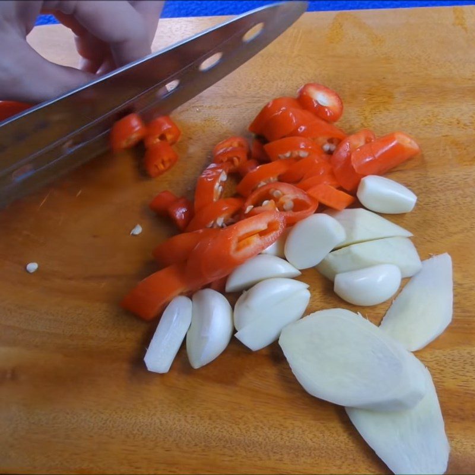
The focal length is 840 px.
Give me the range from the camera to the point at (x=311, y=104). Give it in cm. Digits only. 36.2
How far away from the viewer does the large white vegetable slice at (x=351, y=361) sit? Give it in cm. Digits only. 29.1
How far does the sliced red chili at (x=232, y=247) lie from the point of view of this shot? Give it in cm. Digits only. 30.8
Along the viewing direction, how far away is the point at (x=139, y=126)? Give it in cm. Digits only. 35.0
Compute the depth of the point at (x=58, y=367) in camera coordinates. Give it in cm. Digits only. 31.0
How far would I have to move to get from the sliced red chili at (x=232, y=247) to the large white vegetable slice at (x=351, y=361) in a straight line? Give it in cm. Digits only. 5.9
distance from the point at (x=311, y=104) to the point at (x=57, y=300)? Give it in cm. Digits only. 13.5
